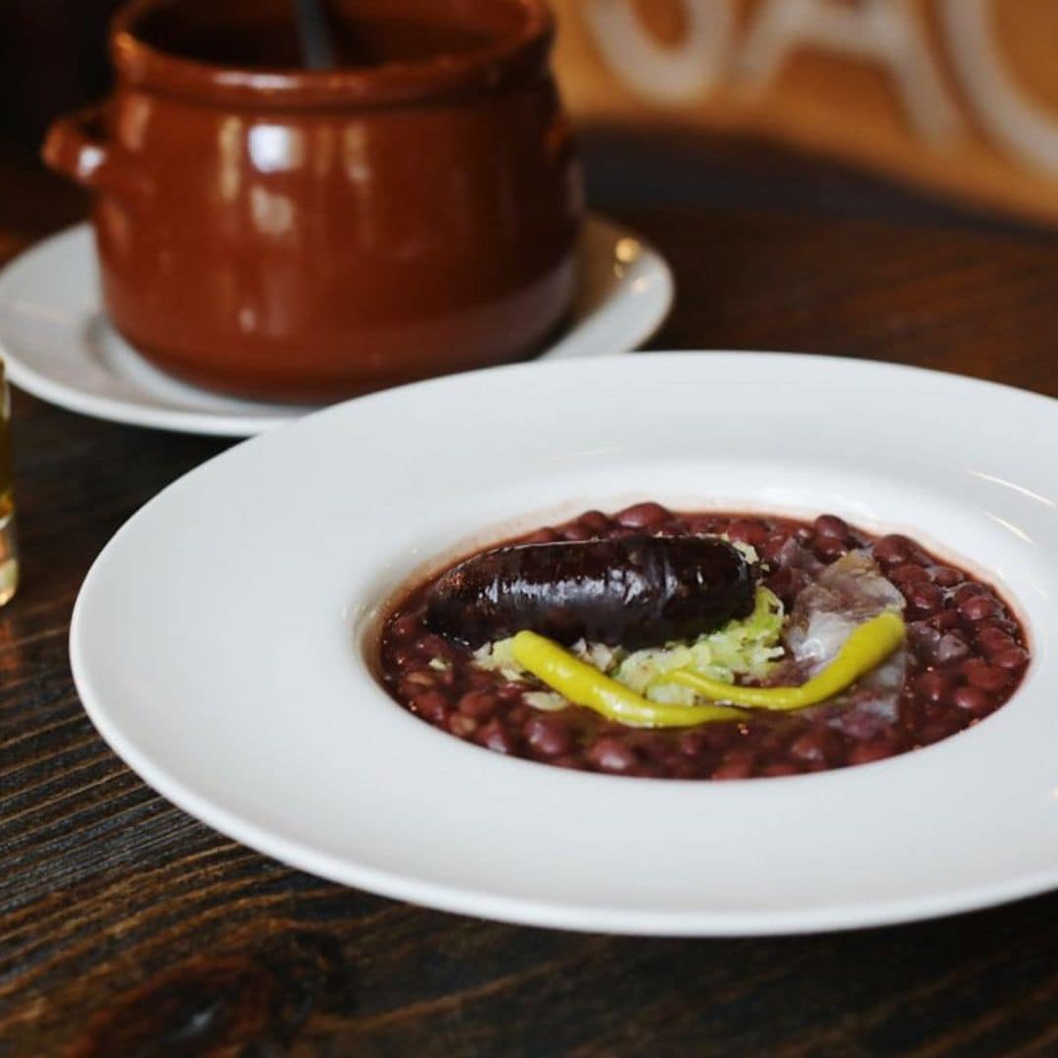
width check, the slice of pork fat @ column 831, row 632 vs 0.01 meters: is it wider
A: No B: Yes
B
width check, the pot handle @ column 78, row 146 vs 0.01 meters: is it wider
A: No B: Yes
B
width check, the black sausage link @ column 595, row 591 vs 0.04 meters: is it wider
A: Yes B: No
B
